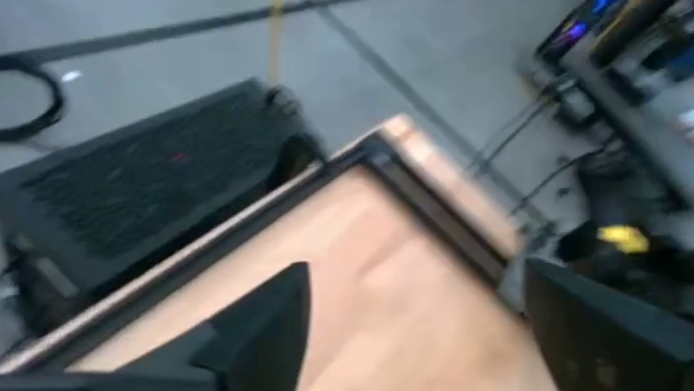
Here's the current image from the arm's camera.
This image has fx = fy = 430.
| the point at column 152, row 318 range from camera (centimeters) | 41.5 |
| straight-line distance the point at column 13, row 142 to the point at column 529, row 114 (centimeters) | 266.9 |
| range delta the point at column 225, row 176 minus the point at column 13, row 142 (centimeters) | -51.9 |
